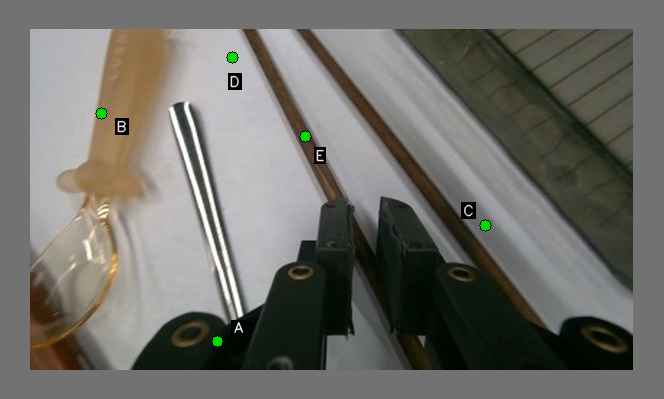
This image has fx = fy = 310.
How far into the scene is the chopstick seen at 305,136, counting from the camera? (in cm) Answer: ~12 cm
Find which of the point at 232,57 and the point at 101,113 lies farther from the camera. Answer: the point at 232,57
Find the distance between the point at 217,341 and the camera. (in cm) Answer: ~5 cm
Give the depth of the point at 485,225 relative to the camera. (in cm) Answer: ~11 cm
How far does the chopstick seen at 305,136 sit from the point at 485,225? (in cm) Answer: ~8 cm
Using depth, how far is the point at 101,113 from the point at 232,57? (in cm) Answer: ~6 cm
